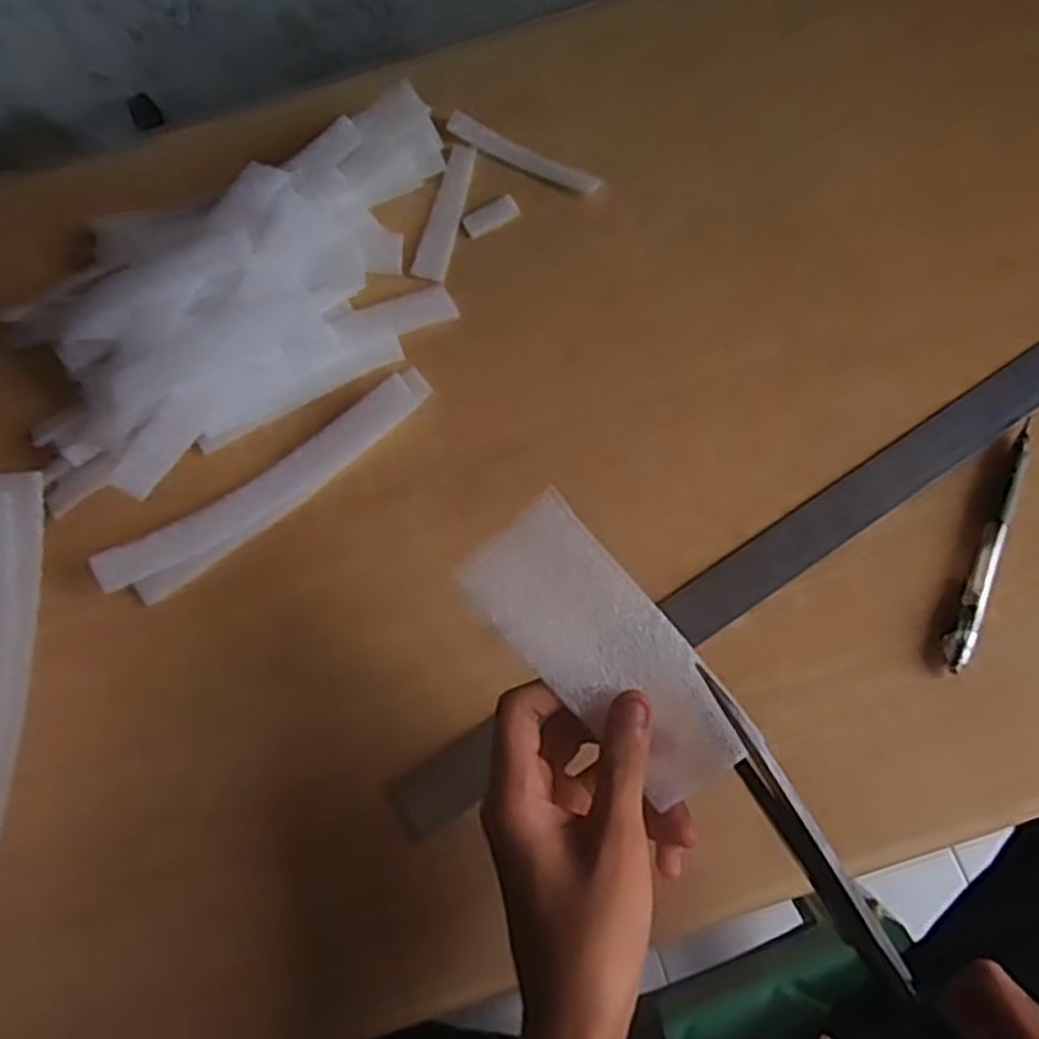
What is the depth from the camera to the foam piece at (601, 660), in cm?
33.4
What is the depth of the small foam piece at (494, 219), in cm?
52.0
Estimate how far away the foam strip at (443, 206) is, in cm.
52.1
